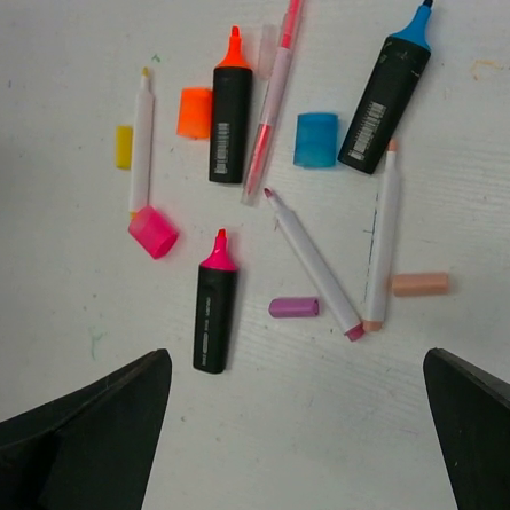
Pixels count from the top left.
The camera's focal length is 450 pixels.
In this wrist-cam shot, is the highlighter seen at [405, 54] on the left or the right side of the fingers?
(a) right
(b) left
a
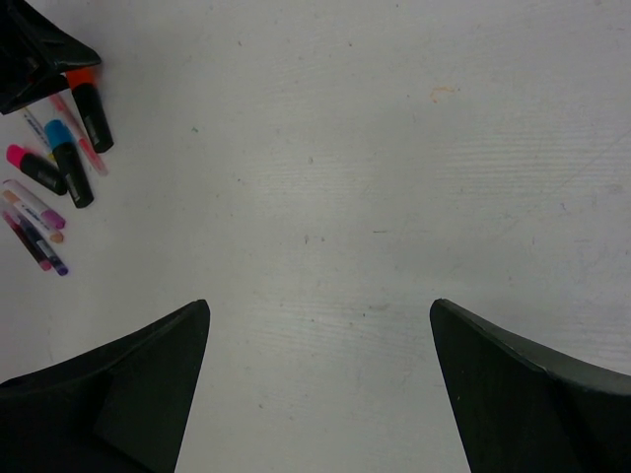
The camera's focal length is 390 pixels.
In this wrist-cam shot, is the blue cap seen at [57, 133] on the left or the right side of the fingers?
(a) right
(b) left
b
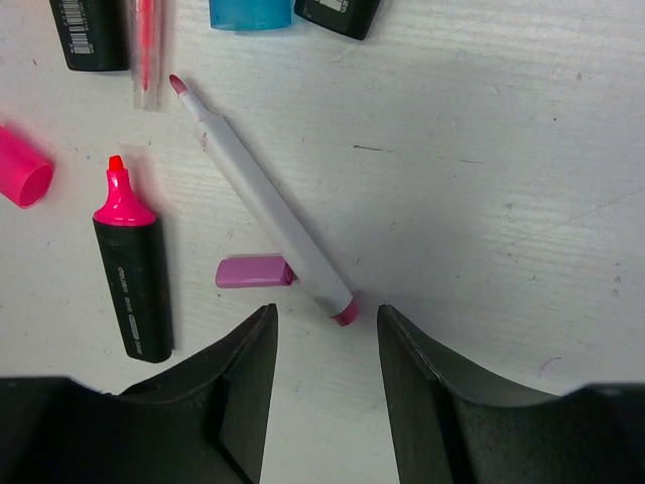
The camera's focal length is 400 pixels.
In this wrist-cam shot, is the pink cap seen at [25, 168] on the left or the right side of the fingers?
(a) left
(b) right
a
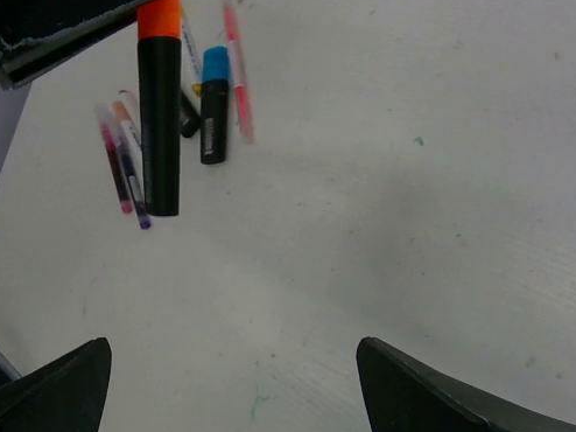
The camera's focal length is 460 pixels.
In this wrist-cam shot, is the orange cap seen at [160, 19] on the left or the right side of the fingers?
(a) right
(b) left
b
